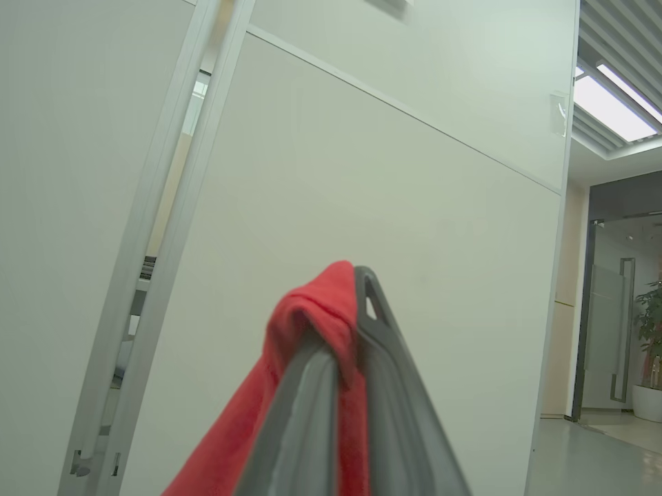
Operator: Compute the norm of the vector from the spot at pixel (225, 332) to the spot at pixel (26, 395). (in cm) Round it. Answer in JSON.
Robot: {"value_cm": 28}
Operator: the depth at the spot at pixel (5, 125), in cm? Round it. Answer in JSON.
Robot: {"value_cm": 48}
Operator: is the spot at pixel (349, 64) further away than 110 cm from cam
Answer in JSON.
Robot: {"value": false}
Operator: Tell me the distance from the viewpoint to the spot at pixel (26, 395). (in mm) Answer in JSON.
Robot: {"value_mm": 468}
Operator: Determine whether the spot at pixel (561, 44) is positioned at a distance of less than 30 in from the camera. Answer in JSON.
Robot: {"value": false}
